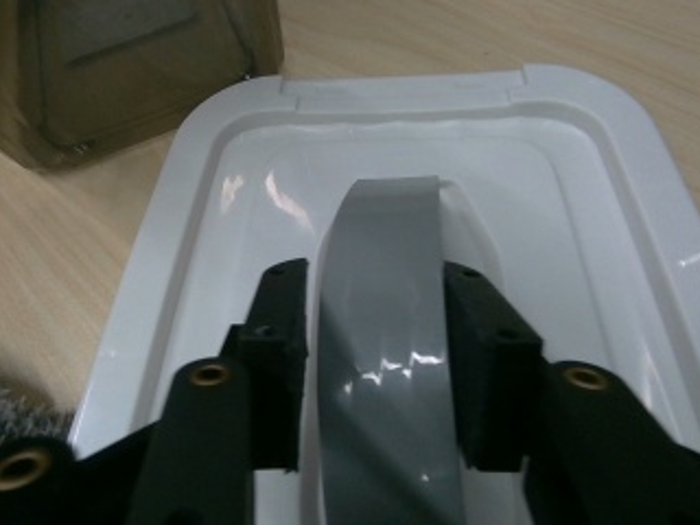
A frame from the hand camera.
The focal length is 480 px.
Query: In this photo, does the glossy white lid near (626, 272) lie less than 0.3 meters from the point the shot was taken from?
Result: Yes.
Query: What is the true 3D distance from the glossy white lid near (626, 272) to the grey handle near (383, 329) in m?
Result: About 0.101 meters.
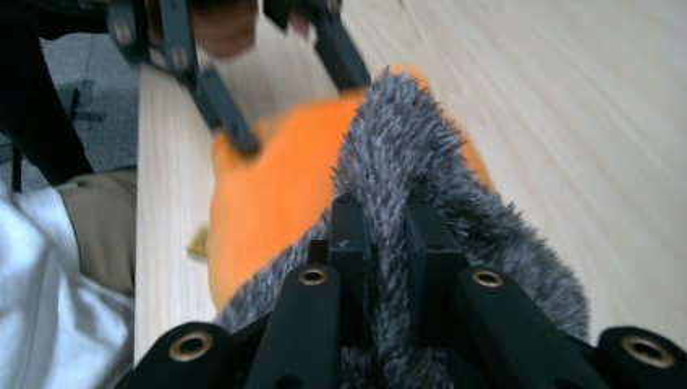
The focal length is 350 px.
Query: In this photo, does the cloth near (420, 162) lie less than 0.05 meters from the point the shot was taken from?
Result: No.
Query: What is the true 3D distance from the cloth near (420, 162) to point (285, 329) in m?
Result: About 0.054 meters.
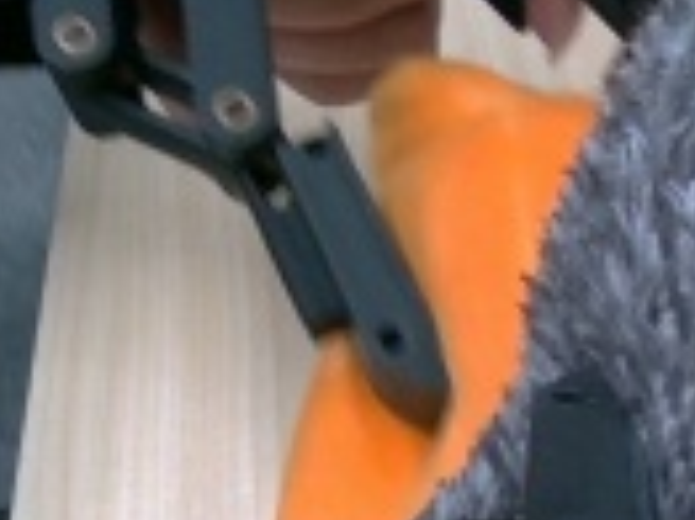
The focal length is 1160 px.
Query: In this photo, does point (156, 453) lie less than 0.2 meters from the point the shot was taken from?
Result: No.
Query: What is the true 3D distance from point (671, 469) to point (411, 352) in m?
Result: About 0.053 meters.
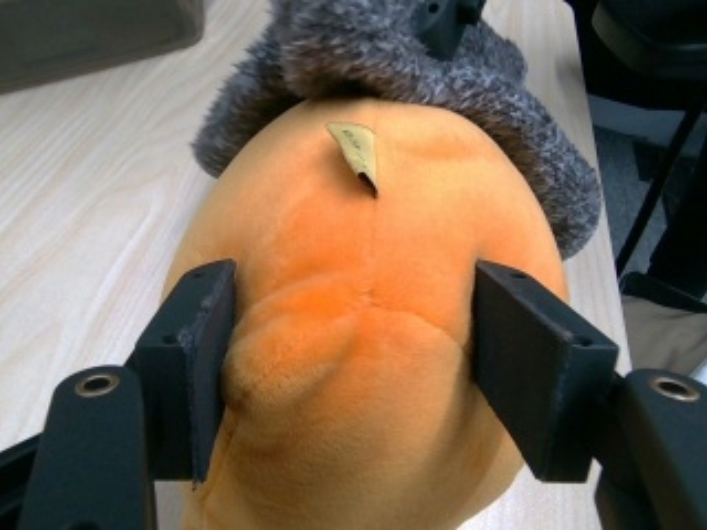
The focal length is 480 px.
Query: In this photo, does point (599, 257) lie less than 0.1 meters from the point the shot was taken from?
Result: No.
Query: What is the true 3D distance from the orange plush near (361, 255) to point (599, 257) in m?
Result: About 0.198 meters.
